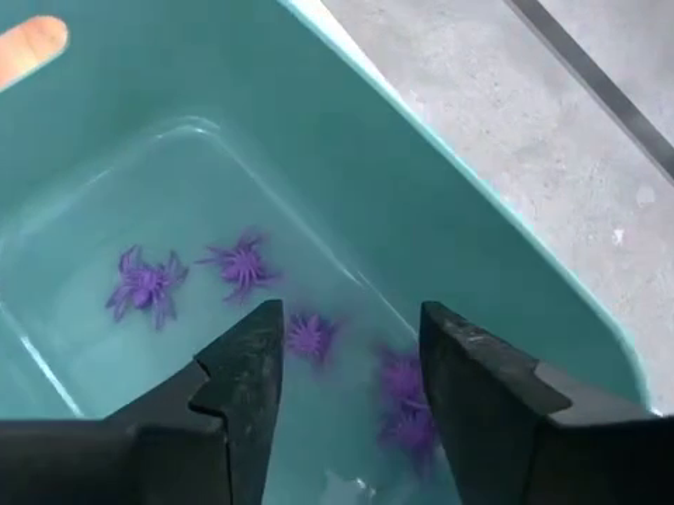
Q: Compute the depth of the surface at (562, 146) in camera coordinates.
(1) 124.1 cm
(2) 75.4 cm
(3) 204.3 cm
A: 1
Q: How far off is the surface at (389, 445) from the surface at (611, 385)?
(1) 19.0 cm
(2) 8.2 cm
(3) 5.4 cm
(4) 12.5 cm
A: 2
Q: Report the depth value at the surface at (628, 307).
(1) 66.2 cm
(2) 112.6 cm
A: 2
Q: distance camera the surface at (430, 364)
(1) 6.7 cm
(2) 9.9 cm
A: 2
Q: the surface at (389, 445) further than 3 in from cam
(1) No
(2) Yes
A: 2
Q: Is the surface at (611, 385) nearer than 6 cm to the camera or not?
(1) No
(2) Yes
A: 1
